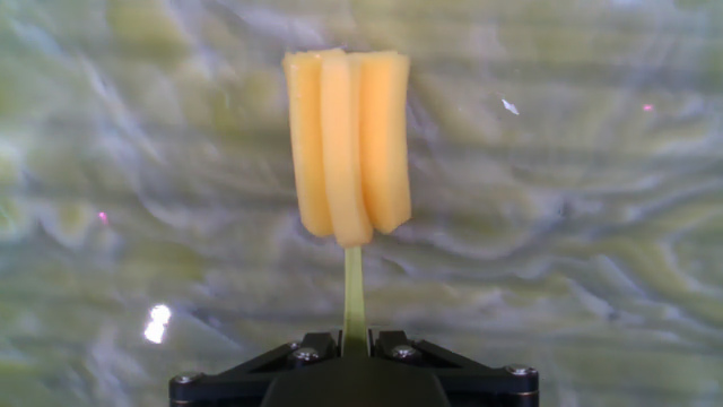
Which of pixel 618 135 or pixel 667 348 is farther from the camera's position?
pixel 667 348

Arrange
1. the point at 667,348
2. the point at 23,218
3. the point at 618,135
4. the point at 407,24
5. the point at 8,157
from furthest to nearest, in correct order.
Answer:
the point at 667,348, the point at 23,218, the point at 8,157, the point at 618,135, the point at 407,24

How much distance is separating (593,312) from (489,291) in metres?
0.060

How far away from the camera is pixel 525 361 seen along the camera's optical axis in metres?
0.310

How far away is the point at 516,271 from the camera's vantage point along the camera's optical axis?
0.274 metres

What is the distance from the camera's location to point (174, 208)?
0.264 m

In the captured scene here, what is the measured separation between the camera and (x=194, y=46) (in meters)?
0.217

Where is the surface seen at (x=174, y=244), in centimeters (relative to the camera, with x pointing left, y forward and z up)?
(10.3, 27.7, -2.5)

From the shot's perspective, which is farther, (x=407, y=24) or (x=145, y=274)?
(x=145, y=274)

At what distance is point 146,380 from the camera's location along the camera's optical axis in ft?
1.113

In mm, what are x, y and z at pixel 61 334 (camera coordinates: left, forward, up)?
(189, 320, -84)

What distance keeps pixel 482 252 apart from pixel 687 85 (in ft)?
0.388

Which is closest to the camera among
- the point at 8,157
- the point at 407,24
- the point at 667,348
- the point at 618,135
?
the point at 407,24

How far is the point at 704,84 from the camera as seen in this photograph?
0.215 meters

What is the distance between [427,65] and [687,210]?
0.147 m

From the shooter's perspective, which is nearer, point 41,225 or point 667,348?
point 41,225

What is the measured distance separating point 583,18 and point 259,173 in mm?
157

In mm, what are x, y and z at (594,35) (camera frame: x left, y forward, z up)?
(-93, 207, 66)

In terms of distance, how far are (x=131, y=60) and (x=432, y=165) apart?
0.141 m

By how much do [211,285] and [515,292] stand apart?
17.0cm

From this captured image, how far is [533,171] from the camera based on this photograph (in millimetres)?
241

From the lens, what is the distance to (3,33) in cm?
21.8

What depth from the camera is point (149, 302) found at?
0.301 m
